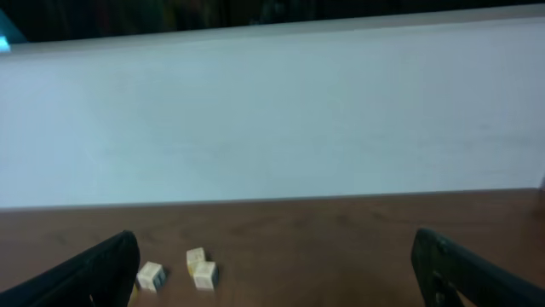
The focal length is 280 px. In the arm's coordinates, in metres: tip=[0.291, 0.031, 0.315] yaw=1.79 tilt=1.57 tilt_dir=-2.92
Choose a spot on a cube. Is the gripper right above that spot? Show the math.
Cube: pixel (150, 276)
Where the gripper would land: below the image
Gap right in the image ≈ -0.231 m
Gap up in the image ≈ 0.251 m
Image right, in the arm's axes = (cos(yaw), sin(yaw)) = (cos(1.79), sin(1.79)) = (-0.217, 0.976)
Image up, in the arm's axes = (-sin(yaw), cos(yaw)) = (-0.976, -0.217)
Move = gap right * image right + gap up * image up = -0.231 * (-0.217, 0.976) + 0.251 * (-0.976, -0.217) = (-0.195, -0.280) m
Goal = tip + move = (0.291, 0.031) + (-0.195, -0.280) = (0.096, -0.249) m
Distance to move = sqrt((-0.195)^2 + (-0.280)^2) = 0.341 m
Lined up (within 0.02 m)? 0.341 >= 0.02, so no
